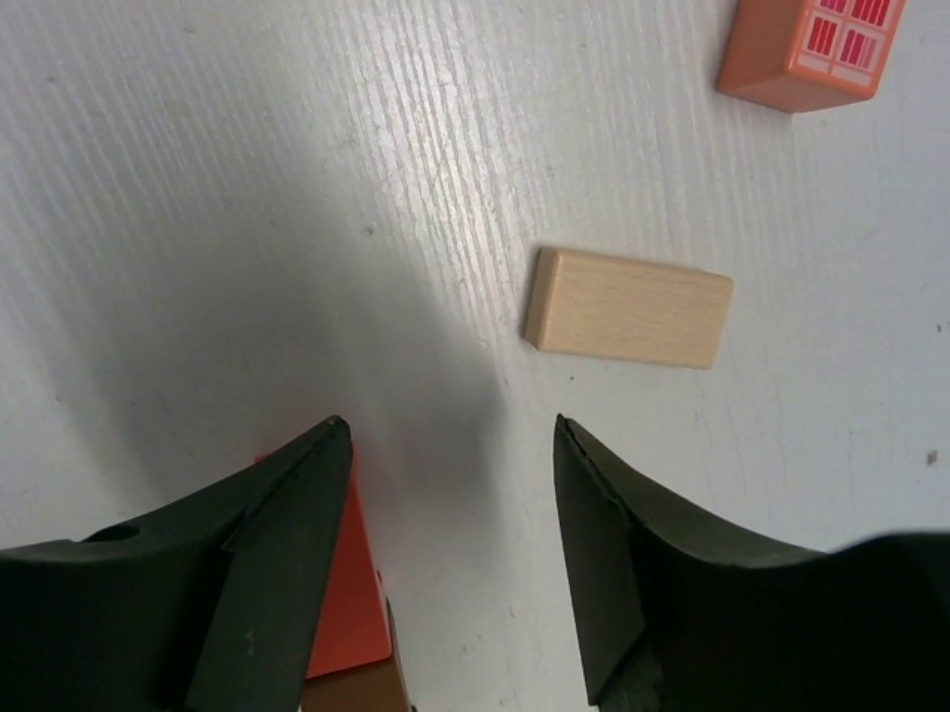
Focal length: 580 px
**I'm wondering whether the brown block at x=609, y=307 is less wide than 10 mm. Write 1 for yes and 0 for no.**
0

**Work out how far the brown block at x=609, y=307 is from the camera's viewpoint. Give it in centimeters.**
17.0 cm

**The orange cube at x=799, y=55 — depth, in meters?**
0.145 m

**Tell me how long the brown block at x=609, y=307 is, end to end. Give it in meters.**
0.061 m

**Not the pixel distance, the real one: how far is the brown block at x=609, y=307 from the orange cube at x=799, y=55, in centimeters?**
7.9 cm

